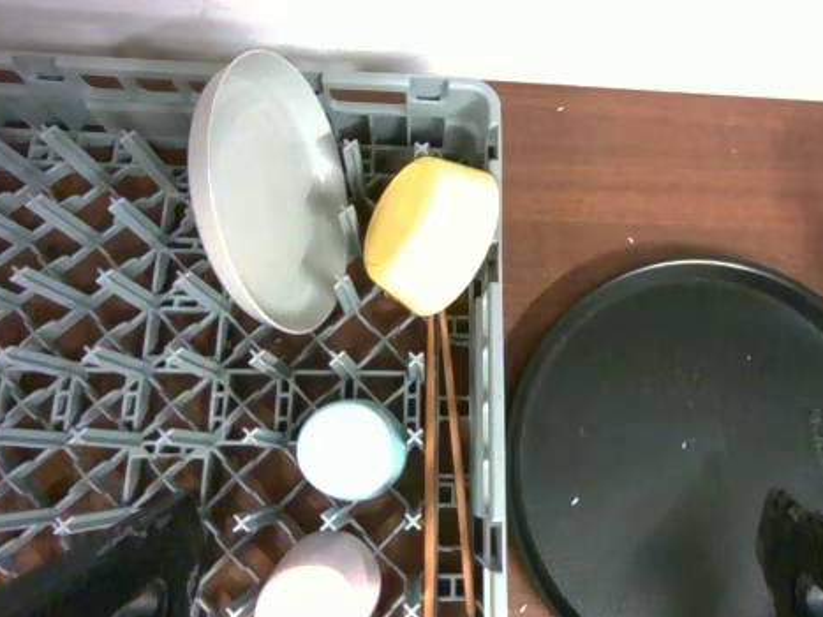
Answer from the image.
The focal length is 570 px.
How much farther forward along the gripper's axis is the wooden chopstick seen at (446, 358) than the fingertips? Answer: 339 mm
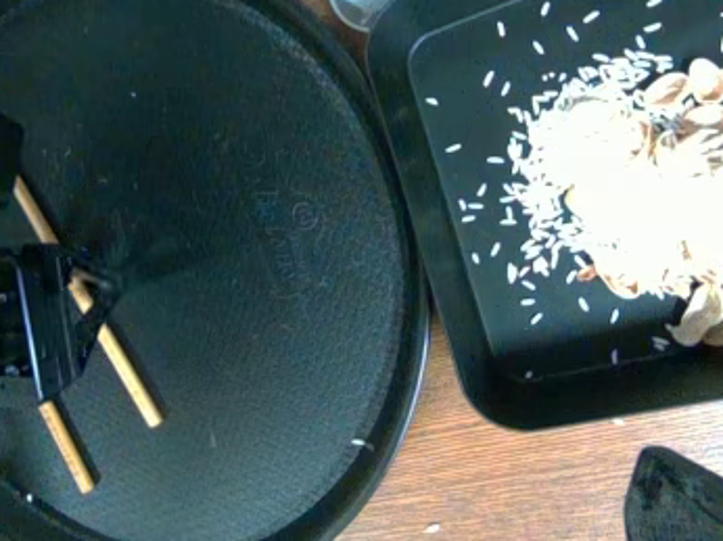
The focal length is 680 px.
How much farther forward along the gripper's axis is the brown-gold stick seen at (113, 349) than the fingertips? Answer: 254 mm
